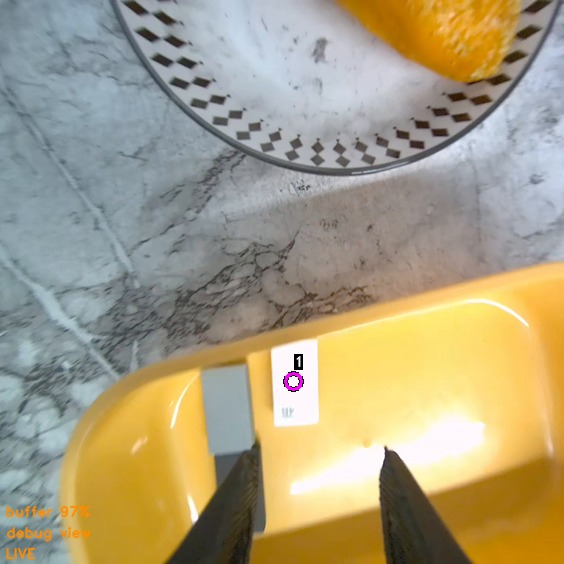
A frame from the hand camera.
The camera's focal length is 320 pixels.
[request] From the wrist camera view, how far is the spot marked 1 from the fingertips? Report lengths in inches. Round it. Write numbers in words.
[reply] Three inches.
